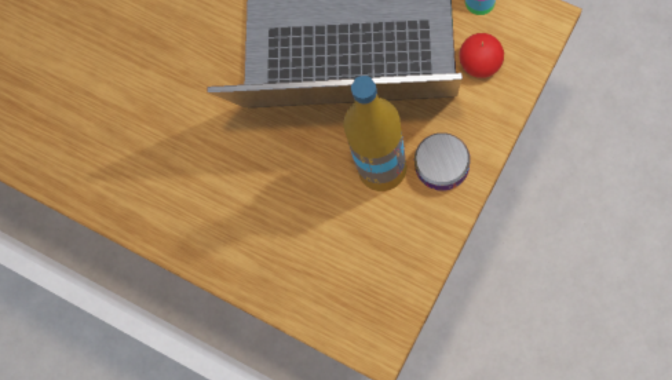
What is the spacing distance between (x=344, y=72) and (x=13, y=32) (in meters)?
0.57

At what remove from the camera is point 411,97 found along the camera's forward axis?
1.29m

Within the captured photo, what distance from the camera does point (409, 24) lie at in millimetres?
1350

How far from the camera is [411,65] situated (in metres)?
1.33

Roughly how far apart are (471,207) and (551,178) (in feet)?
2.47

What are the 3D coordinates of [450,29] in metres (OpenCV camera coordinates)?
(0.186, -0.261, 1.339)

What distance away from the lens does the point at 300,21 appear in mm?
1377

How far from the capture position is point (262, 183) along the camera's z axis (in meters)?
1.31

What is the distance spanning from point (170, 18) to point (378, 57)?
360 mm

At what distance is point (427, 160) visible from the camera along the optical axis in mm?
1252

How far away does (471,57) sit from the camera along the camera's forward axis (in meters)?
1.27

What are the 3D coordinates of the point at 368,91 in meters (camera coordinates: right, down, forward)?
(0.039, -0.119, 1.007)

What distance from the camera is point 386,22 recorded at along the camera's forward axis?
1356 millimetres

